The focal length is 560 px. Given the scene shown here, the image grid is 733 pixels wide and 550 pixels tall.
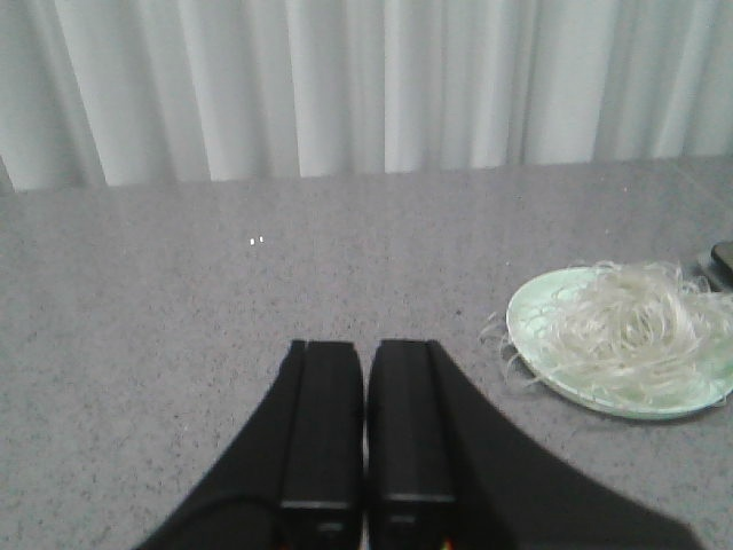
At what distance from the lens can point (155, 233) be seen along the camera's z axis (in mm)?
705

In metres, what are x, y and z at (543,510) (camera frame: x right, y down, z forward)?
(0.020, 0.029, 0.064)

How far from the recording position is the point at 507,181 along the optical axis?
30.91 inches

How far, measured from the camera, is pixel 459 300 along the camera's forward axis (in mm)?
556

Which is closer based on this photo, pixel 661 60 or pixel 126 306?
pixel 126 306

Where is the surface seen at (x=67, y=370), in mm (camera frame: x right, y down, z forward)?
(-266, 107, 501)

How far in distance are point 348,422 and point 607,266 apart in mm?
567

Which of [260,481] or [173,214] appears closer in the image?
[260,481]

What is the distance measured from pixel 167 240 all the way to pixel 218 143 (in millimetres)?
183

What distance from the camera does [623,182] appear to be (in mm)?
764

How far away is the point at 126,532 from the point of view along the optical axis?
0.368 metres

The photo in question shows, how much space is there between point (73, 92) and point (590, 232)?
69.9 centimetres

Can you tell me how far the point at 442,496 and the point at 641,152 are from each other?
0.879 m

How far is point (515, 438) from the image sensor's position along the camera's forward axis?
3.15 inches

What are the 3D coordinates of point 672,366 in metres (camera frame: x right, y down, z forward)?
(0.222, 0.085, 0.413)

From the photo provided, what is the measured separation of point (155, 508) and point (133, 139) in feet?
1.873

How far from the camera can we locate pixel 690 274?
22.66 inches

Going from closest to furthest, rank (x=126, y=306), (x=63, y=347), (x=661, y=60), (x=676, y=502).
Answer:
1. (x=676, y=502)
2. (x=63, y=347)
3. (x=126, y=306)
4. (x=661, y=60)

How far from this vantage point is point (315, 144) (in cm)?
81.0

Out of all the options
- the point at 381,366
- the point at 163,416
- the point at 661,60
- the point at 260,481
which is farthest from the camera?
the point at 661,60

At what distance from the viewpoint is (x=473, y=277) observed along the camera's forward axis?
23.18 inches

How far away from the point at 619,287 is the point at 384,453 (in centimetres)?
40.5
